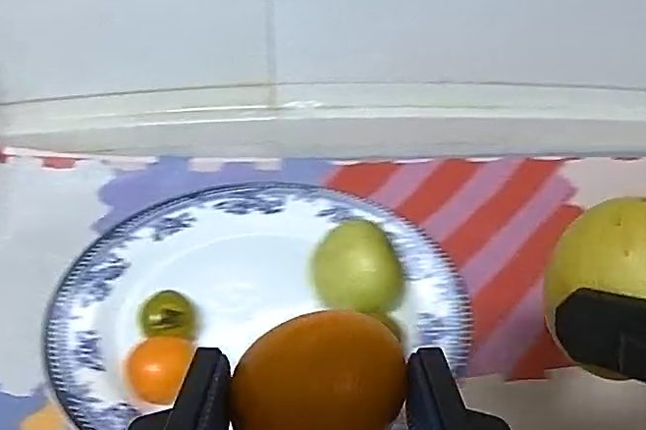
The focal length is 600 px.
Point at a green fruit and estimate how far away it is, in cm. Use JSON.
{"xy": [359, 273], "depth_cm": 28.4}
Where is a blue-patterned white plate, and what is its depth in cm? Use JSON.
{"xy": [228, 246], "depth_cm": 35.1}
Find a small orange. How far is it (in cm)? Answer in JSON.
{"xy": [157, 366], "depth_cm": 25.0}
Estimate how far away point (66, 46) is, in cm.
38.1
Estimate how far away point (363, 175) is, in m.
0.409
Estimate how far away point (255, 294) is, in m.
0.320
